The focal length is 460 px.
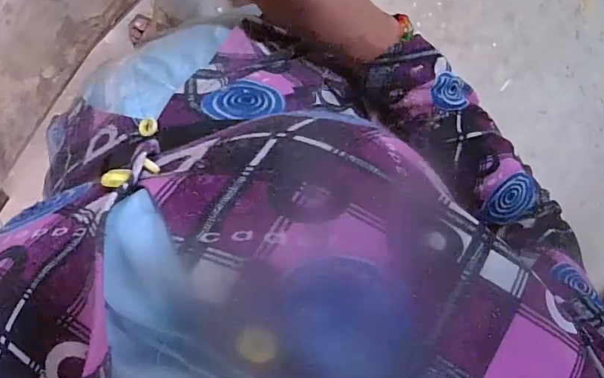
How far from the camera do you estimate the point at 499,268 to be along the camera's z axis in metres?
0.166

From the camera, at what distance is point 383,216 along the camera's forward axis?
168 millimetres

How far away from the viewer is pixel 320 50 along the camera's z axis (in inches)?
12.57

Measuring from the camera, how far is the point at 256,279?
0.153m

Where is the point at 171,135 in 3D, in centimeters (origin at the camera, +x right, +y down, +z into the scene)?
(-7.9, -3.2, 26.8)

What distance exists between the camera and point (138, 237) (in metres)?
0.159

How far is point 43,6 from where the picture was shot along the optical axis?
0.333 metres

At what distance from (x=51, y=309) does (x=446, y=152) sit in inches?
10.92

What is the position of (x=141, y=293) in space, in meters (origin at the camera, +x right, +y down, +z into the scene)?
(-0.055, 0.037, 0.150)

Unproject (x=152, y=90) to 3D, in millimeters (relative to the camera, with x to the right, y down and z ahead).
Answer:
(-97, -65, 284)

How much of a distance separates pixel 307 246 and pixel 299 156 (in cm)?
3.7

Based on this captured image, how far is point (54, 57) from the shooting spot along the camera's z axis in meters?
0.358

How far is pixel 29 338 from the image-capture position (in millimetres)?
143

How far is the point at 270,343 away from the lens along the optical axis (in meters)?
0.143
